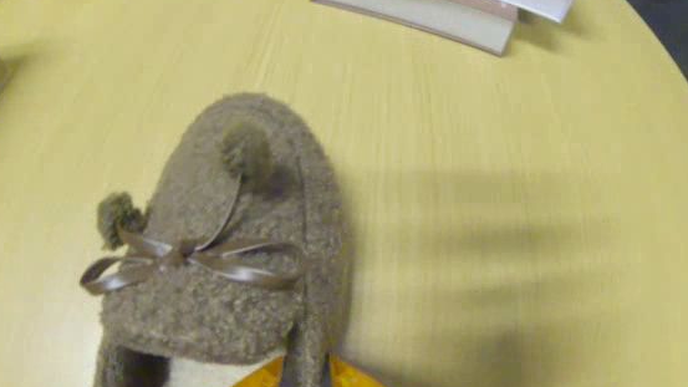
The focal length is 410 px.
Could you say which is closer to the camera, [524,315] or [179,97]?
[524,315]

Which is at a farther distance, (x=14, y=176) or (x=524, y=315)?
(x=14, y=176)

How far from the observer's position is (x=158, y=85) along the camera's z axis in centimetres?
25.4

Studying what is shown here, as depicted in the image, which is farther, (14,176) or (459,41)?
(459,41)

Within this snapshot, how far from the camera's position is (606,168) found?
233 millimetres

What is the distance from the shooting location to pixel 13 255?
18.9 centimetres

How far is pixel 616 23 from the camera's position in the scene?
0.338 m

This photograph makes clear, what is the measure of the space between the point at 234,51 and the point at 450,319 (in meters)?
0.243

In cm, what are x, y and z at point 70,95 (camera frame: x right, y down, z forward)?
(-20.5, -8.8, 25.1)

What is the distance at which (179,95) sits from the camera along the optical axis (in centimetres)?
24.9

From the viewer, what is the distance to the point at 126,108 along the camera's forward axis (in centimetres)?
24.3

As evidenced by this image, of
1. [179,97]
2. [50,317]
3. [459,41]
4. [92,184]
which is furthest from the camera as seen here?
[459,41]

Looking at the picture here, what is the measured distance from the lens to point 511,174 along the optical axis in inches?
8.92

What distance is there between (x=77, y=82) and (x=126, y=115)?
2.90 inches

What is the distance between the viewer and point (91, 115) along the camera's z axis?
0.241 metres

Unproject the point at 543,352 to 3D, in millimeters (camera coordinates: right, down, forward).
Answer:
(104, 91, 177)

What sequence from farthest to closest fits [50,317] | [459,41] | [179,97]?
[459,41], [179,97], [50,317]

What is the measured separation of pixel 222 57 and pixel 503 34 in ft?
0.688

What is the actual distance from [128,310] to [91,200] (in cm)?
11.4

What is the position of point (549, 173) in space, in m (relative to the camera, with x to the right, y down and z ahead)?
(0.126, -0.015, 0.228)

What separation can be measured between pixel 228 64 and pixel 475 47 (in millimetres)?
185

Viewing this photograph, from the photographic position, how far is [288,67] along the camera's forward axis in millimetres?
262

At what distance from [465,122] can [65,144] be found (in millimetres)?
264
